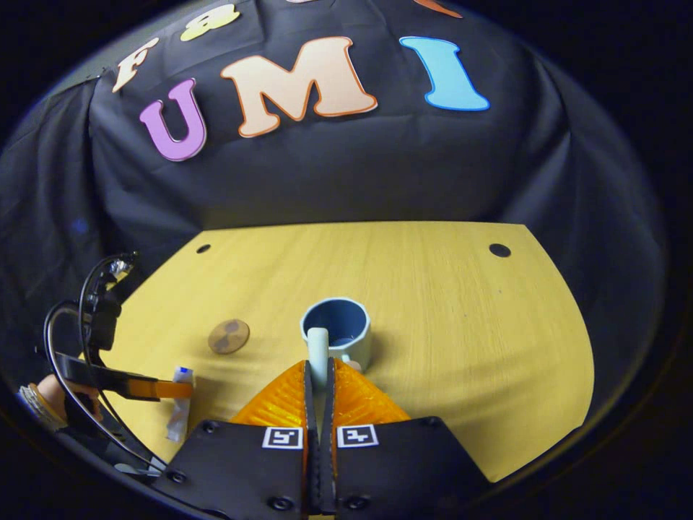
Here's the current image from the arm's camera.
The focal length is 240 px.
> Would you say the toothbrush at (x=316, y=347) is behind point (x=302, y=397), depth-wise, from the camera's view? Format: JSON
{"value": true}
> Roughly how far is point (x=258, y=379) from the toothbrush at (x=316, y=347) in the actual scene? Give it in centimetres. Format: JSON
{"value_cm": 20.3}
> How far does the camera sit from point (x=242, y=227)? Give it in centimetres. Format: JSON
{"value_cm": 71.8}
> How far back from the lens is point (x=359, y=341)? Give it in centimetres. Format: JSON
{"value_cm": 20.3}
